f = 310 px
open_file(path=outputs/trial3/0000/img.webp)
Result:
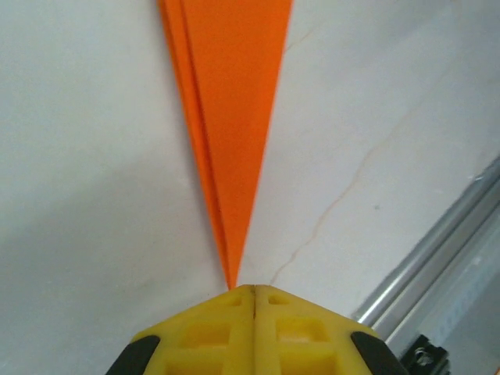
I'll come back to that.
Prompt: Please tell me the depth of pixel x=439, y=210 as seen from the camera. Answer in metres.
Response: 0.196 meters

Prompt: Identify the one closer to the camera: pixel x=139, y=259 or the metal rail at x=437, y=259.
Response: pixel x=139, y=259

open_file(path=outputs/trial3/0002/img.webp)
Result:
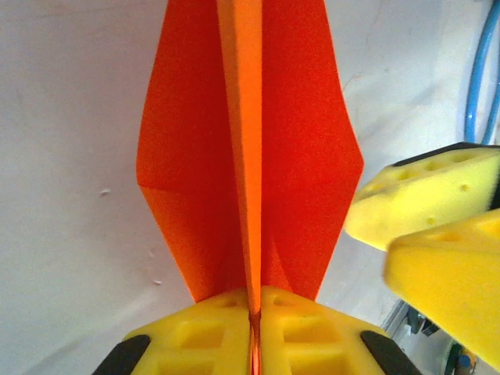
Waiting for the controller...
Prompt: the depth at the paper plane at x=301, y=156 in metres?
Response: 0.101 meters

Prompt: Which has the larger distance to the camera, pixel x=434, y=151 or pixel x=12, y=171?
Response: pixel x=434, y=151

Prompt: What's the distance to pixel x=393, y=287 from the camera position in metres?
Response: 0.086 meters

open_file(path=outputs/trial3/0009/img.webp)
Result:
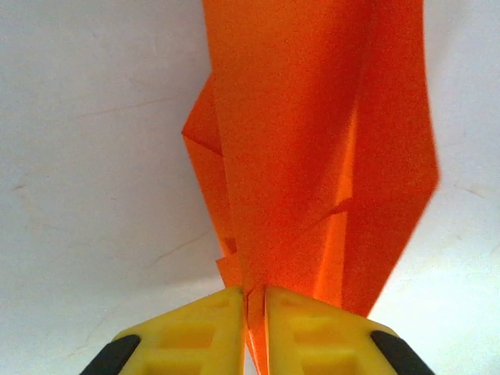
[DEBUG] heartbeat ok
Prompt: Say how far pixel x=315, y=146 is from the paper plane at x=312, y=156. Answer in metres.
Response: 0.003 meters

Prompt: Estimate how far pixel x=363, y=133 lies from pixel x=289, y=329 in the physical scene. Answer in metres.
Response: 0.064 meters

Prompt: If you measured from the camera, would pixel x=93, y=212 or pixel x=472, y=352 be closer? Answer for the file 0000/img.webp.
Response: pixel x=93, y=212

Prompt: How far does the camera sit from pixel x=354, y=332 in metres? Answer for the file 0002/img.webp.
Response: 0.063 meters

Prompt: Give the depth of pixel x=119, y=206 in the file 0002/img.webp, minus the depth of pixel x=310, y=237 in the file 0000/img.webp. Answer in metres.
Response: -0.048 meters

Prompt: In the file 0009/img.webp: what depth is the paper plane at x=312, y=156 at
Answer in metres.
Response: 0.096 meters

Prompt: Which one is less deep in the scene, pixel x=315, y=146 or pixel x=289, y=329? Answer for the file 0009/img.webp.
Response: pixel x=289, y=329

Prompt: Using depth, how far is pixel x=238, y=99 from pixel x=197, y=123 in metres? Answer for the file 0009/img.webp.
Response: 0.014 meters

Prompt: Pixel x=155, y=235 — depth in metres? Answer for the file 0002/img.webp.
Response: 0.097 meters

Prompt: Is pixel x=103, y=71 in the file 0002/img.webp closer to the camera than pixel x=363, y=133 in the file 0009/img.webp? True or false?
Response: true

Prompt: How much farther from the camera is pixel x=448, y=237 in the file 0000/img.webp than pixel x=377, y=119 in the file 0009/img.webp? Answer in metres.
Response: 0.117 meters

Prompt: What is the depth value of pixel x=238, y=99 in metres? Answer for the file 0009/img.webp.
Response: 0.086 meters

